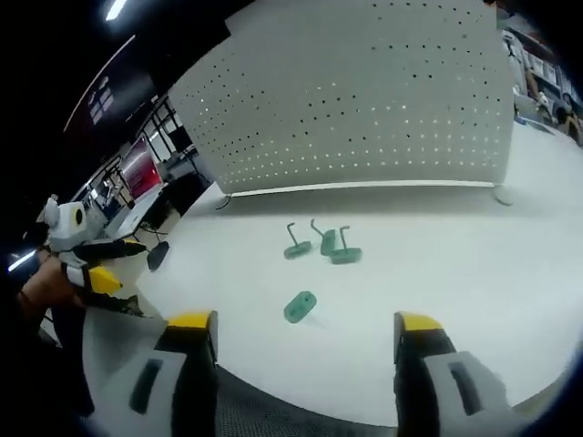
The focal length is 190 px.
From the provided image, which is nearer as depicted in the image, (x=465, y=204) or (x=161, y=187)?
(x=465, y=204)

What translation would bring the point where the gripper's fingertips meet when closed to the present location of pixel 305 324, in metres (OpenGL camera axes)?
(-0.008, -0.066, -0.082)

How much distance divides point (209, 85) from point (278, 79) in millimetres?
162

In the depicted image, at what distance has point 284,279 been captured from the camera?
0.891ft

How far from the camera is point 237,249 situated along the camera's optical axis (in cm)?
35.6

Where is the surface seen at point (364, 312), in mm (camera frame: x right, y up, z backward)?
(70, -102, -196)

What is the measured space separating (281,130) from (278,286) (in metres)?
0.278

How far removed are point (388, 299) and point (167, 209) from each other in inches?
166.63

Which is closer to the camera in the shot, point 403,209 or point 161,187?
point 403,209

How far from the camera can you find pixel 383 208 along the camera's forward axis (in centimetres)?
30.8

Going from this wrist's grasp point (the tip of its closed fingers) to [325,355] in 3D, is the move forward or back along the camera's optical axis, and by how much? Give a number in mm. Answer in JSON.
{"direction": "forward", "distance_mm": 46}

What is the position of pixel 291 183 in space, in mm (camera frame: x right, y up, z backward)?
(-25, 90, -428)

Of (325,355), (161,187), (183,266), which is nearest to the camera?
(325,355)

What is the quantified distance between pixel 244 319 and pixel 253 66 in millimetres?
413

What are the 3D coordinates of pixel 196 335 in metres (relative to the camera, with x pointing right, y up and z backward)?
(-0.048, -0.050, -0.066)

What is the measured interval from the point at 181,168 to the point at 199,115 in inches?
102.17

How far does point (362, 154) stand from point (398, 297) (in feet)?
0.805

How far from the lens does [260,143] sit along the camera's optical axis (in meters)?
0.374

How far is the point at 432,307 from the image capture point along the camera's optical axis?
0.167 m

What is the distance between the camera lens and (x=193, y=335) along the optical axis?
0.214 ft

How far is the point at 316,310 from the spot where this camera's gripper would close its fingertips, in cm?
10.5

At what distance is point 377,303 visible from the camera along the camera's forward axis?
0.652ft

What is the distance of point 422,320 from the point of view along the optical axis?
0.079 m

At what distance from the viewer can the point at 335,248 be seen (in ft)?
0.922

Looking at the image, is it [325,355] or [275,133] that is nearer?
[325,355]

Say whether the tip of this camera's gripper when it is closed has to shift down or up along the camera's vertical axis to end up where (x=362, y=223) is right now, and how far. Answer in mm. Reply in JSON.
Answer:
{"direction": "up", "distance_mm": 55}

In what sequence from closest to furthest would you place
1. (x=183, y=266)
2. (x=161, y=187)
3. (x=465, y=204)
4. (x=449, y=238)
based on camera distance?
(x=449, y=238) → (x=465, y=204) → (x=183, y=266) → (x=161, y=187)
